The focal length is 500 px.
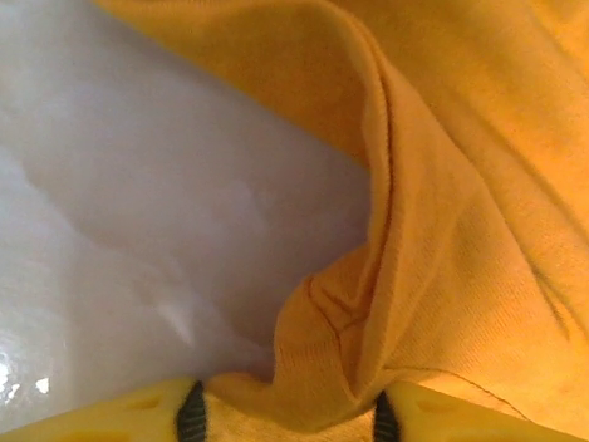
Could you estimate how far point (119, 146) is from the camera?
80 mm

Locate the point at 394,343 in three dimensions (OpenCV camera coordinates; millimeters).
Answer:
(18, 21, 87)

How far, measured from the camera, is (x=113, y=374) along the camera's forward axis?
89 millimetres

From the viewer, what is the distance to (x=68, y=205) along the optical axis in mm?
80

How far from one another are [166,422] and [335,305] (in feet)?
0.109

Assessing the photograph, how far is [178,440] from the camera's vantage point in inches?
2.98

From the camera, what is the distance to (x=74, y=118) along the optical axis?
0.255 feet

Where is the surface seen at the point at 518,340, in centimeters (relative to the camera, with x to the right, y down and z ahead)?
(4.5, 2.4, 9.9)

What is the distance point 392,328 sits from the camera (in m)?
0.084

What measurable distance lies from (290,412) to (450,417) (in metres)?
0.027

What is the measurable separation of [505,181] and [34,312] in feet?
0.291

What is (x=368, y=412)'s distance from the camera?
95 millimetres

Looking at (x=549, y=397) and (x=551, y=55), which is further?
(x=549, y=397)

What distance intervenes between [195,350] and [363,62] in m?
0.059

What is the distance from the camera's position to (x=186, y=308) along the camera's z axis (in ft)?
0.294

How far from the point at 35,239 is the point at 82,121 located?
0.021m

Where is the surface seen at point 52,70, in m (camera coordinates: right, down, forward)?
(-0.038, -0.023, 0.075)

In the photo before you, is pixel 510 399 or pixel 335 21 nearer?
pixel 335 21

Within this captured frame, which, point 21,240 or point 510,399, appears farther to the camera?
point 510,399

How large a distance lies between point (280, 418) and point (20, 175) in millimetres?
60

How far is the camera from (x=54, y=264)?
0.082 metres
